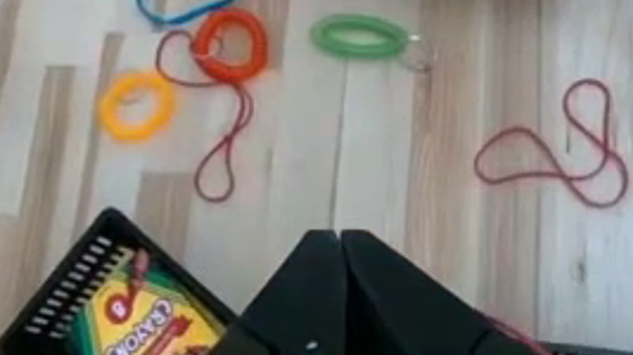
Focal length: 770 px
**Along the viewing direction, how far away is the point at (536, 242)? Give it in mm.**
Around 463 mm

**The point at (197, 157) is how far from the point at (458, 287)? Give it in mm.**
Around 186 mm

**Between the point at (420, 29) and the point at (392, 164), how far is it? Give it in mm.**
Around 92 mm

